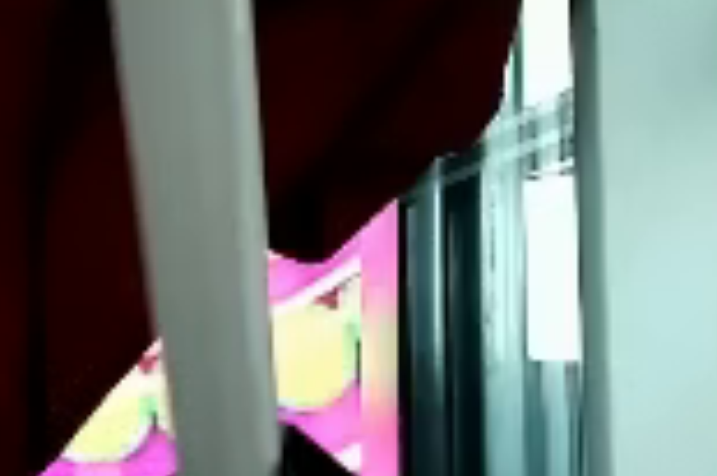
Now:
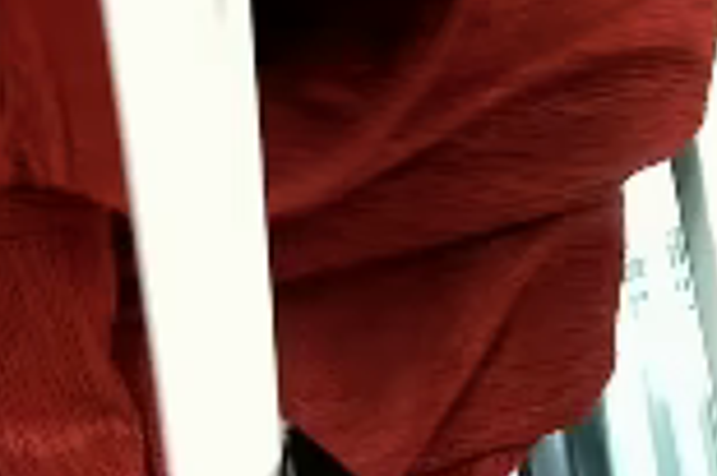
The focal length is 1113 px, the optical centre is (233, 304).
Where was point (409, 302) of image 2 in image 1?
[334, 16]
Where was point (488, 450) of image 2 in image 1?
[381, 164]
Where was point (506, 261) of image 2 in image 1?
out of view
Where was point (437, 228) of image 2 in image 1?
out of view
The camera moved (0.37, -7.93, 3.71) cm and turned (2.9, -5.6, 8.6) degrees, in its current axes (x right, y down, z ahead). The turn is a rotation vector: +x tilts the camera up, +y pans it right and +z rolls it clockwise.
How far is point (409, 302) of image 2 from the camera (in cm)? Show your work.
Same point in image 1: (334, 16)
Lens distortion: small
With the camera's turn undone = (334, 16) rotated by (-2.9, 5.6, -8.6) degrees = (402, 52)
Disparity in y = 52 − 302 = -250 px
Pixels from centre = 52 − 304 = -252 px
Depth = (focal length × move down − pixels from centre × move ahead) ÷ disparity = (1113 × (-7.93) − (-252) × 3.71) ÷ (-250) = (-8826.09 − (-934.92)) ÷ (-250) = -7891.17 ÷ (-250) = 31.6 cm
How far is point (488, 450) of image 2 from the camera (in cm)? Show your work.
Same point in image 1: (381, 164)
Lens distortion: small
With the camera's turn undone = (381, 164) rotated by (-2.9, 5.6, -8.6) degrees = (473, 190)
Disparity in y = 190 − 450 = -260 px
Pixels from centre = 190 − 304 = -114 px
Depth = (focal length × move down − pixels from centre × move ahead) ÷ disparity = (1113 × (-7.93) − (-114) × 3.71) ÷ (-260) = (-8826.09 − (-422.94)) ÷ (-260) = -8403.15 ÷ (-260) = 32.3 cm
